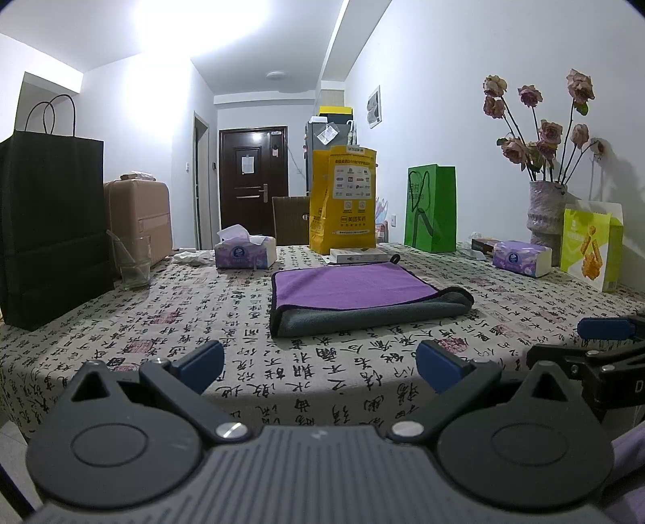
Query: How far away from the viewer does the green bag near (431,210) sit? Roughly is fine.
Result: About 33 in.
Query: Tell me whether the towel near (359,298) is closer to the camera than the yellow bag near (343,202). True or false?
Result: True.
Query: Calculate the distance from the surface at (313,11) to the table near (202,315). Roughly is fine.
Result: About 117 in.
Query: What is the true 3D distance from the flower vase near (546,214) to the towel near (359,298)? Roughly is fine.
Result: About 24 in.
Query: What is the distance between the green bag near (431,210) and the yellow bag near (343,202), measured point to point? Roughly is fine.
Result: About 11 in.
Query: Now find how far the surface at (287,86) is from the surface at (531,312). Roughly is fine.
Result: About 187 in.
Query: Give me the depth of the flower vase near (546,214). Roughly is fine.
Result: About 25 in.
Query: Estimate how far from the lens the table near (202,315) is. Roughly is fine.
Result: About 16 in.
